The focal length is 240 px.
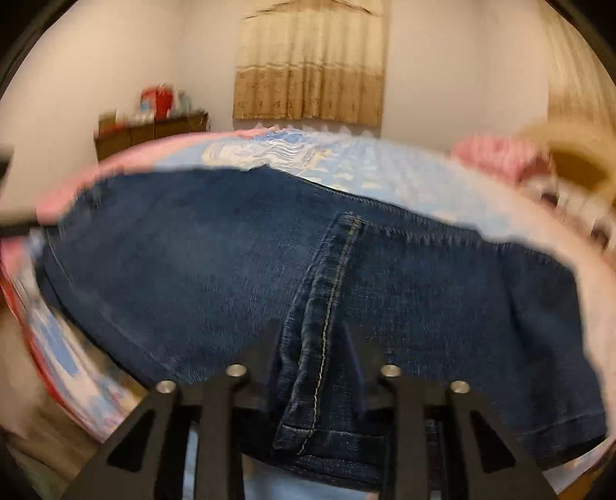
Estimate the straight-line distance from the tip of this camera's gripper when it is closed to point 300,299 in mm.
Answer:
20

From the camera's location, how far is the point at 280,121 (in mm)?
2079

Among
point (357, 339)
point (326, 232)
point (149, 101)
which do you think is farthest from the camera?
point (149, 101)

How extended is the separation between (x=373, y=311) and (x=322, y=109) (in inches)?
91.34

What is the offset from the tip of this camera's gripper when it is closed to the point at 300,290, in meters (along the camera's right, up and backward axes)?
(-0.007, 0.022, -0.013)

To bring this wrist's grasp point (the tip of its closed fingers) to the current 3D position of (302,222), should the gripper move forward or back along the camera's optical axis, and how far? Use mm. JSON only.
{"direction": "forward", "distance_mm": 67}

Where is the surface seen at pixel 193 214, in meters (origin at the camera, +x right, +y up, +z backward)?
(-0.106, 0.047, -0.195)

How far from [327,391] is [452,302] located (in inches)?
3.90

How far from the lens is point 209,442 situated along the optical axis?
0.044 meters

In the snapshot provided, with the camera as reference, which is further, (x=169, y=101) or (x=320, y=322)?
(x=169, y=101)

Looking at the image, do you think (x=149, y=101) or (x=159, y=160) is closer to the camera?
(x=159, y=160)

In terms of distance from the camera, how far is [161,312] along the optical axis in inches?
4.64

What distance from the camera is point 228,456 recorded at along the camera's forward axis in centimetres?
4.0

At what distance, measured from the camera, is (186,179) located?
243 mm

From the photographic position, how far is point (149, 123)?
1.360 meters

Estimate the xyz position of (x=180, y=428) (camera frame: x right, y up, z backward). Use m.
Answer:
(-0.042, -0.052, -0.054)

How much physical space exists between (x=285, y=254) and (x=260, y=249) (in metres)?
0.019

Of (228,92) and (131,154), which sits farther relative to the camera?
(228,92)

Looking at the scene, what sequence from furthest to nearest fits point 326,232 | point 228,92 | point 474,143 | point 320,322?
1. point 228,92
2. point 474,143
3. point 326,232
4. point 320,322

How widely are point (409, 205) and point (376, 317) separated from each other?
8.10 inches

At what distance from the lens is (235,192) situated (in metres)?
0.224

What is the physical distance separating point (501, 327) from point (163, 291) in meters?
0.223

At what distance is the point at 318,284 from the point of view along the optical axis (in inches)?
5.70

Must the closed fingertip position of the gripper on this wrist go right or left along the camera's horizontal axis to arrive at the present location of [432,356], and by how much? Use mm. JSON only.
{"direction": "right", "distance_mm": 64}

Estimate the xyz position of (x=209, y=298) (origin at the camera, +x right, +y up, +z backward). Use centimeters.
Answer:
(-6.0, -1.9, -13.2)

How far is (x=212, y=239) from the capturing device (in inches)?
6.77

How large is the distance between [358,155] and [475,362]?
61.0 centimetres
